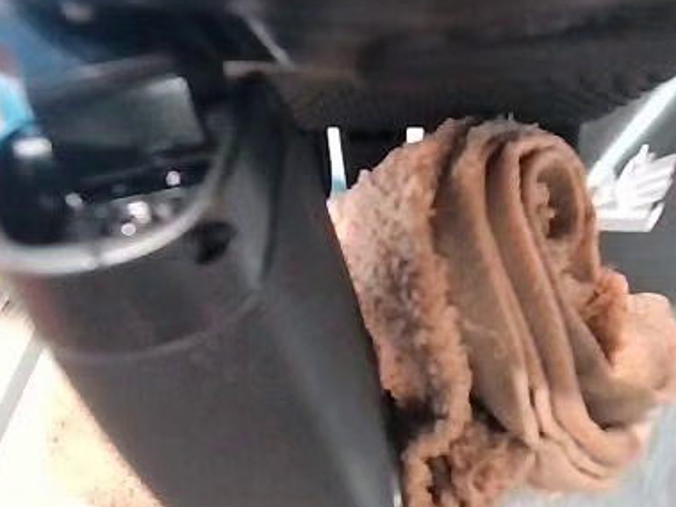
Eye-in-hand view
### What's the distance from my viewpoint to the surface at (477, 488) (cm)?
7.8 centimeters

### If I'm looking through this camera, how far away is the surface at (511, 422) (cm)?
7.6 centimeters

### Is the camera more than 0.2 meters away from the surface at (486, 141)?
No

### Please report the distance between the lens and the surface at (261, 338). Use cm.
6.2 centimeters

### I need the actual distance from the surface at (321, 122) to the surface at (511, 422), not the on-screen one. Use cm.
5.2 centimeters

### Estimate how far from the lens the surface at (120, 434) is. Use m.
0.069 meters

